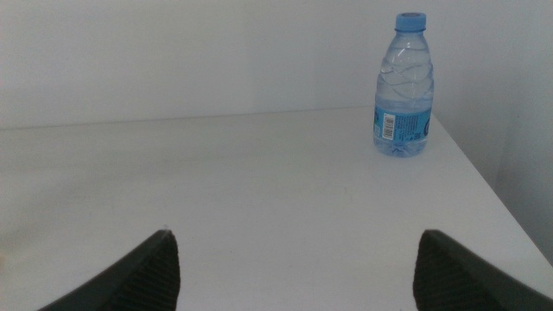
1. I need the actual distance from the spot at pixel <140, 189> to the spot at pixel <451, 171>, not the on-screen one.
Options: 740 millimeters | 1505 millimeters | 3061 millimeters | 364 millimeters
364 millimeters
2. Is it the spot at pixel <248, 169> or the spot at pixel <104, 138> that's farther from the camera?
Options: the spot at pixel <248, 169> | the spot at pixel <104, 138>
the spot at pixel <104, 138>
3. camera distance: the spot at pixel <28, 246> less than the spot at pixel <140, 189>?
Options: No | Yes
Yes
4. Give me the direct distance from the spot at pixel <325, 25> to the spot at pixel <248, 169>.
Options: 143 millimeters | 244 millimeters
244 millimeters
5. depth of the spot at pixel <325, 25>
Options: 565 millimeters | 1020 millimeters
565 millimeters
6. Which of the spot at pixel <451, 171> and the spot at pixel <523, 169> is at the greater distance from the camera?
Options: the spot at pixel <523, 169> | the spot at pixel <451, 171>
the spot at pixel <523, 169>
